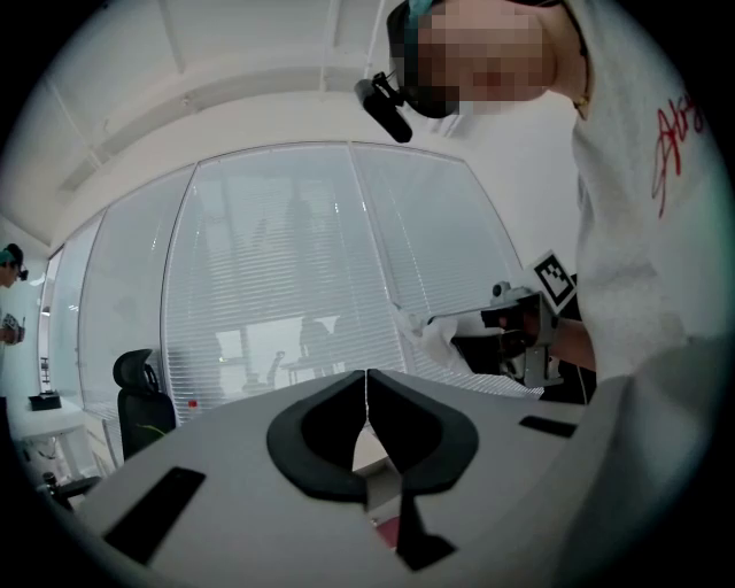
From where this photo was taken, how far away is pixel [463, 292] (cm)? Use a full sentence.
The range from the camera to pixel [463, 292] is 87.4 cm.

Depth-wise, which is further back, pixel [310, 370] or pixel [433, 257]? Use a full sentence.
Between pixel [433, 257] and pixel [310, 370], the one that lies farther from the camera is pixel [433, 257].

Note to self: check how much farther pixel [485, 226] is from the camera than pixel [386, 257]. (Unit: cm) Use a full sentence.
Taking pixel [386, 257] as the reference, pixel [485, 226] is farther away by 24.4 cm.

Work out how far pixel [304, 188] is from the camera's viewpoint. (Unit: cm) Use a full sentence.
From the viewpoint of this photo, pixel [304, 188] is 84.9 cm away.

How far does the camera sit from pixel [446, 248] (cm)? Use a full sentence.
The distance from the camera to pixel [446, 248] is 93.0 cm.

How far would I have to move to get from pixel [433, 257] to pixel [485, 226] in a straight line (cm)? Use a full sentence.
Taking depth into account, pixel [433, 257] and pixel [485, 226] are 61.1 cm apart.

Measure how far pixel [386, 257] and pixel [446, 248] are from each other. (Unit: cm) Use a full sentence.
The segment joining pixel [386, 257] and pixel [446, 248] has a length of 38.5 cm.

